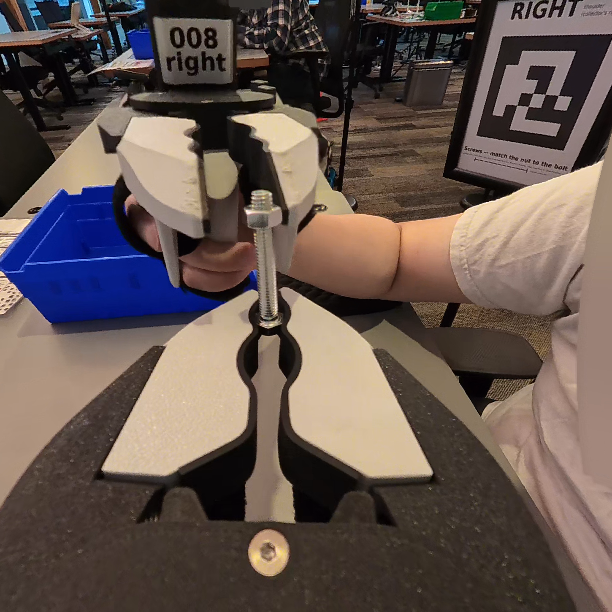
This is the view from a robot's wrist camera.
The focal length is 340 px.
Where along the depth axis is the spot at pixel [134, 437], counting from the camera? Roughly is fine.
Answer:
About 7 centimeters.
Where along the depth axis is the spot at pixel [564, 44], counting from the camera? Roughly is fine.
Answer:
About 56 centimeters.
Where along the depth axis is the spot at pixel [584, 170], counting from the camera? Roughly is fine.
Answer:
About 31 centimeters.
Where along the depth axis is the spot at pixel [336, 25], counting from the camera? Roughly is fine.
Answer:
About 196 centimeters.
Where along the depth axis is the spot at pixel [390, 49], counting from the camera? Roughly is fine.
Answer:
About 446 centimeters.
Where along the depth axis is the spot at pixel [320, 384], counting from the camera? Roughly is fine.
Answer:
About 8 centimeters.
